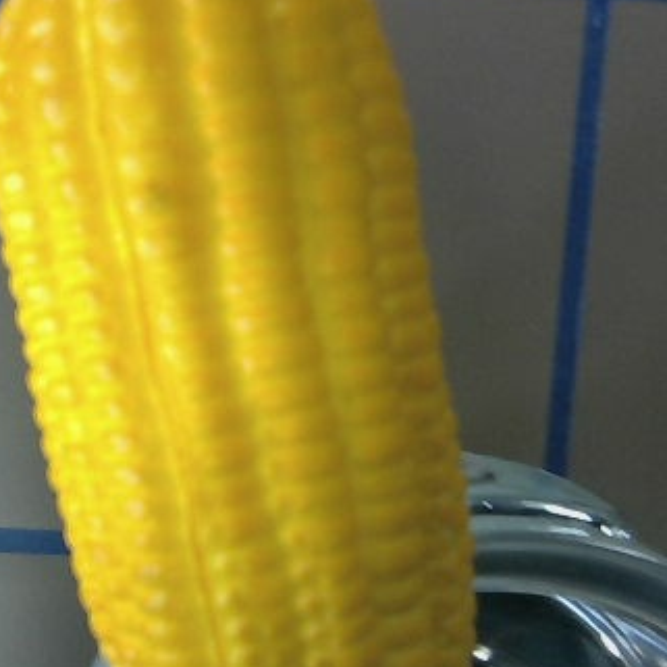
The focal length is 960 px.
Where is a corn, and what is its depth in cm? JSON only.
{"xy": [198, 140], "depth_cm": 9.4}
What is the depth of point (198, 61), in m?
0.094
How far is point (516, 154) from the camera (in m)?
0.389
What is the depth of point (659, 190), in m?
0.394
